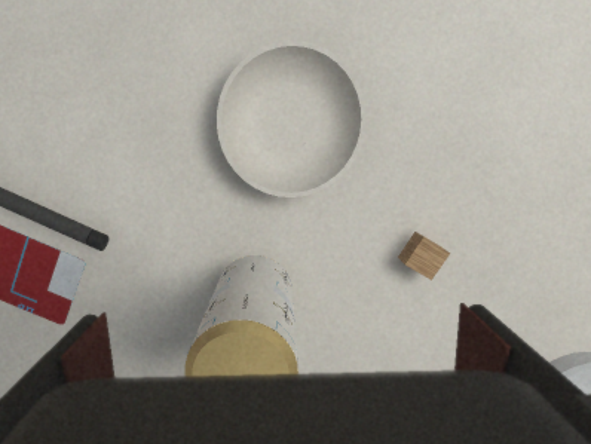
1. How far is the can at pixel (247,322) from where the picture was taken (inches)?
Estimated at 8.7 inches.
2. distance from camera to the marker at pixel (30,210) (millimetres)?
The camera is 328 millimetres from the marker at pixel (30,210).
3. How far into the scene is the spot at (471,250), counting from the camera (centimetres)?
35.3 centimetres or so.
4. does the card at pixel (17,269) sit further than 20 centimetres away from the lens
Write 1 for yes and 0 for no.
1
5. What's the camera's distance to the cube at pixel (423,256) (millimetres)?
The depth is 331 millimetres.
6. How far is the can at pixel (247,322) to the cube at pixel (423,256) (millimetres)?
About 154 millimetres.
